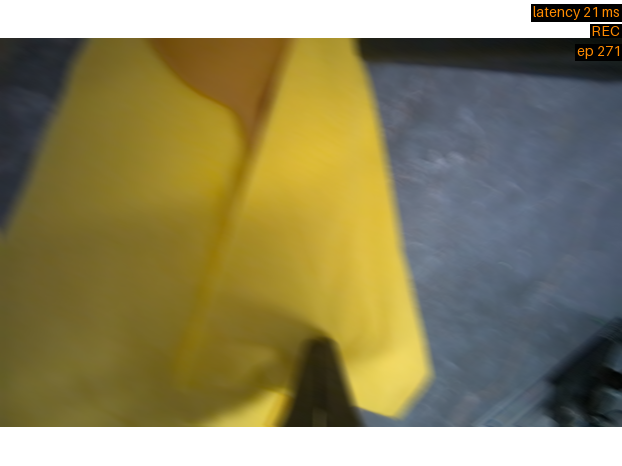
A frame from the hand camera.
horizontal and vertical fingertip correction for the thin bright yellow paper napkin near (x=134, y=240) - 0.057 m to the left, 0.053 m up
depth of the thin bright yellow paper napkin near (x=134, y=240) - 0.070 m
